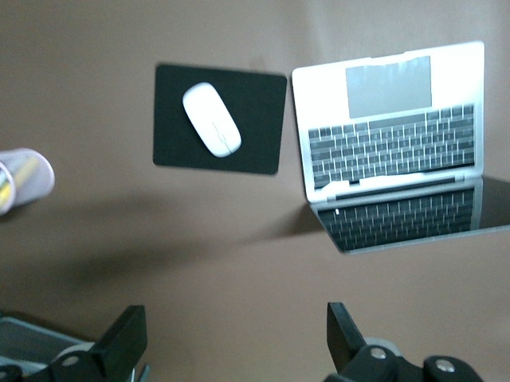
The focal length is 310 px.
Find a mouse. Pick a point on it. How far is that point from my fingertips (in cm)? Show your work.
Where the fingertips would meet: at (238, 311), depth ≈ 16.4 cm
Mouse: at (213, 118), depth ≈ 47.4 cm
Forward = object depth - fingertip depth = 47.4 - 16.4 = 31.0 cm
Right of the fingertips ≈ -5.8 cm
Down from the fingertips ≈ -17.8 cm
Straight-line distance = √(forward² + right² + down²) = √(31.0² + (-5.8)² + (-17.8)²) = 36.2 cm
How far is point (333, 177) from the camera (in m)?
0.510
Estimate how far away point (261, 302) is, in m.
0.563
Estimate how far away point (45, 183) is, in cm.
49.6
